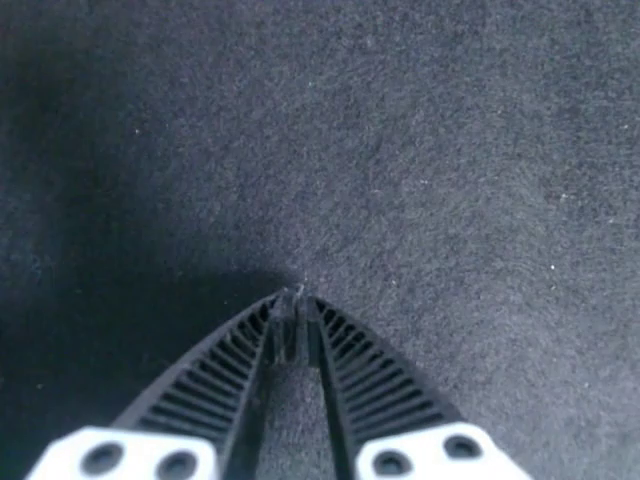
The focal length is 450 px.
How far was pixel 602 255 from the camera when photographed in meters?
0.15

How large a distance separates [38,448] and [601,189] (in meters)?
0.20

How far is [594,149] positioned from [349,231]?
86mm

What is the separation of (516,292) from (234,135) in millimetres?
105

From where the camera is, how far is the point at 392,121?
15.1 centimetres

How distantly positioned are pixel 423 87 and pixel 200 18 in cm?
7.8

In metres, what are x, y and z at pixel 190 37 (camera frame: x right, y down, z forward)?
(-0.042, -0.065, 0.152)

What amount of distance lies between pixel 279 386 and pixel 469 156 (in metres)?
0.10

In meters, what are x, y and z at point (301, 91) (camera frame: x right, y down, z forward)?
(-0.005, -0.048, 0.152)

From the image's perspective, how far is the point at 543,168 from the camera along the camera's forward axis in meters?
0.15

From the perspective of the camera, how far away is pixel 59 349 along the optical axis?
13.9 centimetres

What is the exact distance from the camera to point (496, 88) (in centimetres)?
15.3

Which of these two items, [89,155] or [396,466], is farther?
[89,155]

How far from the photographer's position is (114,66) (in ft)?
0.50

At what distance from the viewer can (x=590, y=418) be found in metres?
0.14

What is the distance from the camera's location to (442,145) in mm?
151

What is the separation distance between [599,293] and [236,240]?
118 millimetres

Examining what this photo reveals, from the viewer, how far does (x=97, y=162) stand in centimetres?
14.8

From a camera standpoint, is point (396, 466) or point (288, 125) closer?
point (396, 466)

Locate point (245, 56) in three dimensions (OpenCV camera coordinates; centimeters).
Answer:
(-2.4, -5.9, 15.1)
